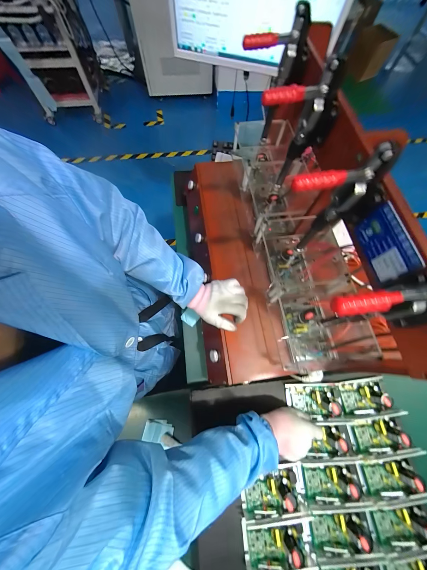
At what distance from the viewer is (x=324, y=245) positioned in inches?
17.46

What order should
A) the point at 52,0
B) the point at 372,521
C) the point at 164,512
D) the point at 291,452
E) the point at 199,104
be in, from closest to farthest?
the point at 164,512, the point at 291,452, the point at 372,521, the point at 52,0, the point at 199,104

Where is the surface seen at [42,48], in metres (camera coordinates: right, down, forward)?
(-1.332, -1.844, 1.555)

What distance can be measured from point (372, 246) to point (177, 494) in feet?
1.389

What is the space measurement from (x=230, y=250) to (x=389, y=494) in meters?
0.629

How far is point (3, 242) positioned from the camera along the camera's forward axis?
7.18 inches

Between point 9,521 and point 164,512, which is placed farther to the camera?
point 164,512

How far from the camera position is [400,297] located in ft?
0.610

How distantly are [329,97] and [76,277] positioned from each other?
0.433 meters

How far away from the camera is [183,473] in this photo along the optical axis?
0.286 meters

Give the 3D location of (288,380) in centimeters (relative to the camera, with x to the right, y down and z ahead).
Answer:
(18.9, 24.1, 50.4)

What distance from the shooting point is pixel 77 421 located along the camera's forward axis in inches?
8.42

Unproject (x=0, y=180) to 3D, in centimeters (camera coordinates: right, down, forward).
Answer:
(-18.8, -9.2, 17.6)

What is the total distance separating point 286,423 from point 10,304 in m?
0.464

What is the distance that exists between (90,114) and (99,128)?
12.0 centimetres

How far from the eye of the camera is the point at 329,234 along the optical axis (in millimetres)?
471

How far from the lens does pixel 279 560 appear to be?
38.0cm

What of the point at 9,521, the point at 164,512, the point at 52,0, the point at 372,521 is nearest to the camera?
the point at 9,521

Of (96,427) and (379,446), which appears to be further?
(379,446)

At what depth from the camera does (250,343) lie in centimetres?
46.4

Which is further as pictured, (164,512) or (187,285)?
(187,285)

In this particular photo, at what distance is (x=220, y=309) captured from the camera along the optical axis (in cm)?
44.7

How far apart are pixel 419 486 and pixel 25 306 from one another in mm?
731
